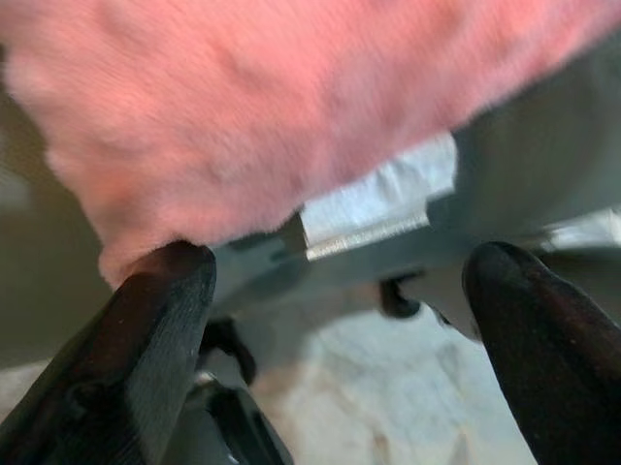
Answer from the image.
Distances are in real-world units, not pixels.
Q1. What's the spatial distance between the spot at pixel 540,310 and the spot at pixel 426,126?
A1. Roughly 50mm.

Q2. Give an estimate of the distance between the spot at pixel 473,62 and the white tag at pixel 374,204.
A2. Roughly 56mm.

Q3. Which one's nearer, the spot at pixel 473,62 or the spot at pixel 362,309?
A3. The spot at pixel 473,62.

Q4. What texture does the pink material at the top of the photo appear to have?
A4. The pink material looks soft and fuzzy.

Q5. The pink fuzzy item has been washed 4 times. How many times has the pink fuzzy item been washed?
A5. The pink fuzzy item has been washed 4 times.

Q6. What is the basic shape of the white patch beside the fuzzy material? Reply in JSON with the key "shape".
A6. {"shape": "rectangular"}

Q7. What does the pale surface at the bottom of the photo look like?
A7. A marbled, whitish surface

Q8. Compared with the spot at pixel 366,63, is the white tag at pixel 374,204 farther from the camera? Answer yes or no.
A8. Yes.

